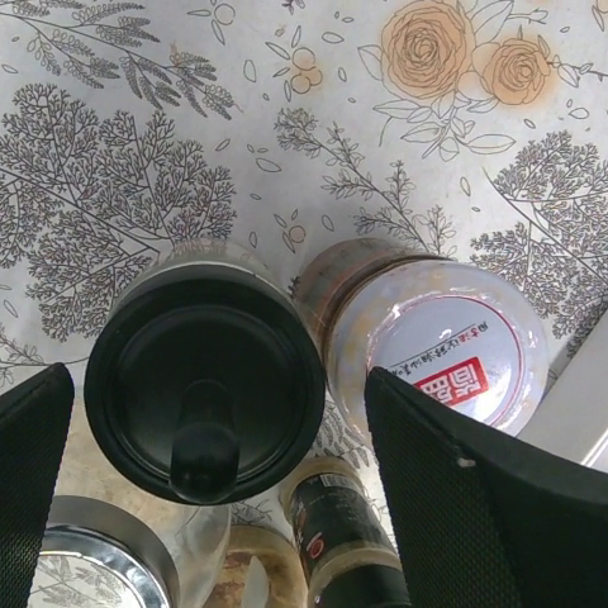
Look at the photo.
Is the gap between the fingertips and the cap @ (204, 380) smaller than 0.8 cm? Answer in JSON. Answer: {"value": false}
